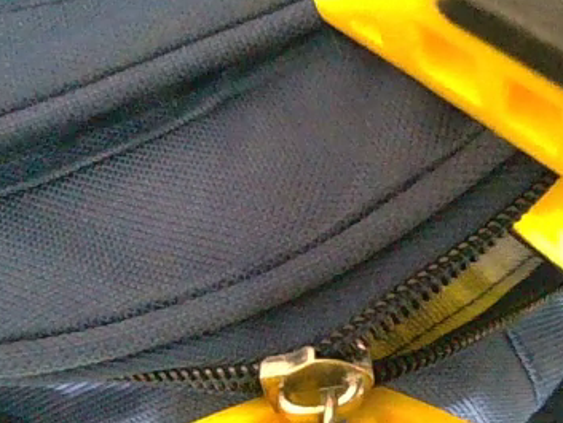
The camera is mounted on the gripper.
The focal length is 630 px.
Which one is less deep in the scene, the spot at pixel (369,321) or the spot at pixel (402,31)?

the spot at pixel (402,31)

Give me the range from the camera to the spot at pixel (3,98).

0.082 meters

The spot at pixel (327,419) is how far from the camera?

0.077 meters

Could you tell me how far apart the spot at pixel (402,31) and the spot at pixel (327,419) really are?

0.047 meters

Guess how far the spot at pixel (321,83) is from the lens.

0.087 meters

